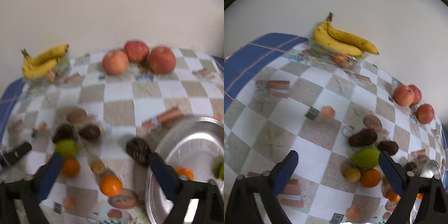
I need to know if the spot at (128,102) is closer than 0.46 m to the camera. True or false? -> true
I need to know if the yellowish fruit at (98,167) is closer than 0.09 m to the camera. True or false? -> false
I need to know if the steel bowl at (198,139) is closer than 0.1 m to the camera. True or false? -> false
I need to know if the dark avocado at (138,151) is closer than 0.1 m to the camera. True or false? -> false
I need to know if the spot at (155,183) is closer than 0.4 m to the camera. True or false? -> true
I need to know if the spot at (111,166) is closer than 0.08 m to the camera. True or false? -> false
